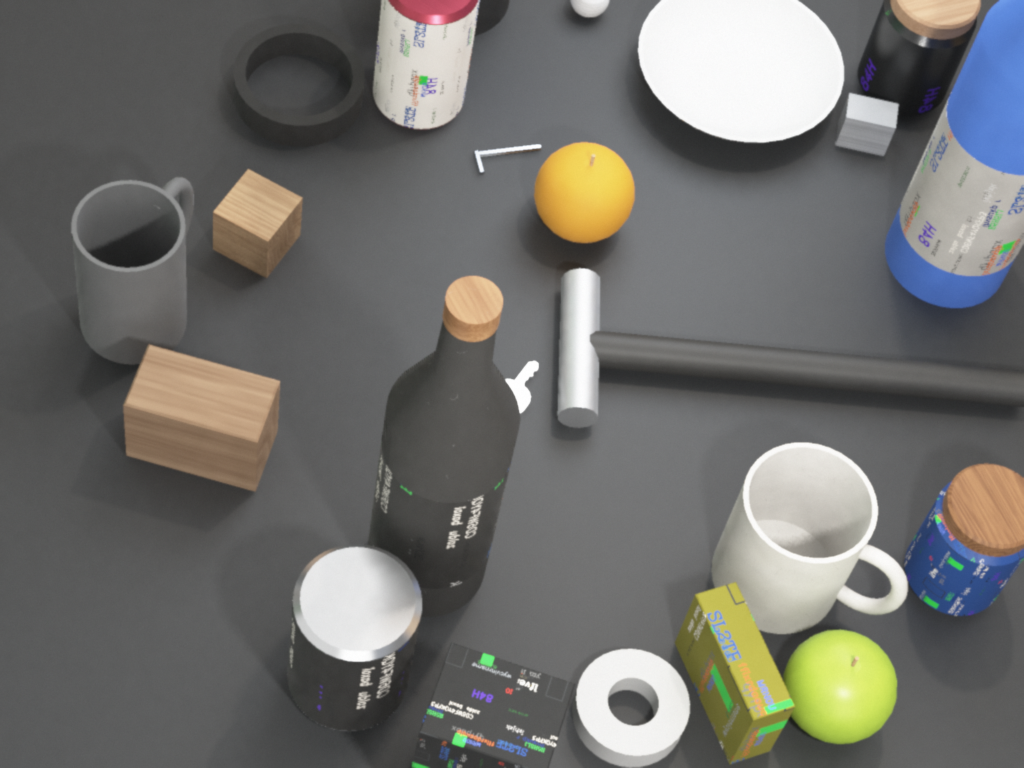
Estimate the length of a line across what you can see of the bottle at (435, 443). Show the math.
Real size ≈ 7.3 cm
Endpoints: (382, 433), (511, 458)
Size in pixels = √((511 - 382)² + (458 - 433)²) = 131 px
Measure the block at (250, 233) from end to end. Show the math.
Real size ≈ 6.0 cm
Endpoints: (236, 261), (277, 185)
Size in pixels = √((277 - 236)² + (261 - 185)²) = 86 px
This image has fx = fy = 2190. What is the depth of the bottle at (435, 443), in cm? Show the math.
Distance from the camera = focal length × real size / size in pixels = 2190 × 7.3 / 131 = 122.0 cm
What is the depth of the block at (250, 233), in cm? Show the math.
Distance from the camera = focal length × real size / size in pixels = 2190 × 6.0 / 86 = 152.8 cm
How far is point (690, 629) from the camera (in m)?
1.345
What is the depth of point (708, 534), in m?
1.424
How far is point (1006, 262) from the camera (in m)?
1.510
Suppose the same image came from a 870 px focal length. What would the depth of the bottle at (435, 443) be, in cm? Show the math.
Distance from the camera = focal length × real size / size in pixels = 870 × 7.3 / 131 = 48.5 cm
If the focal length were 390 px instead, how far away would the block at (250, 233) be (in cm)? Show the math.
Distance from the camera = focal length × real size / size in pixels = 390 × 6.0 / 86 = 27.2 cm
